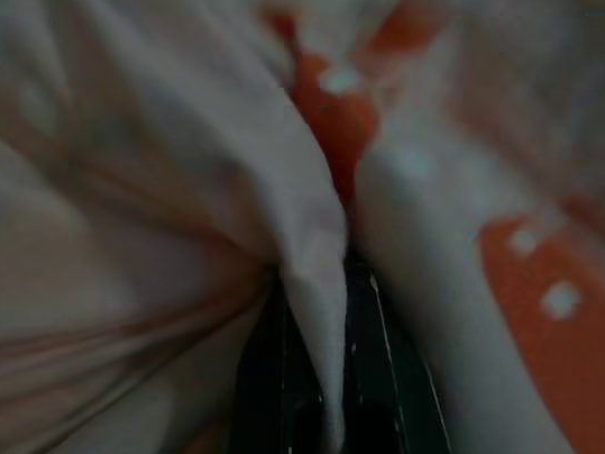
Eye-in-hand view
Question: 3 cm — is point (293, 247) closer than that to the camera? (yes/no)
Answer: no

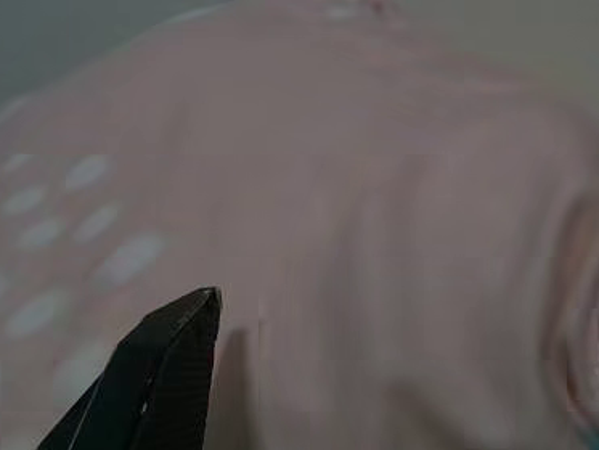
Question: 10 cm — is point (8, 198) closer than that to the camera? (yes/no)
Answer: no

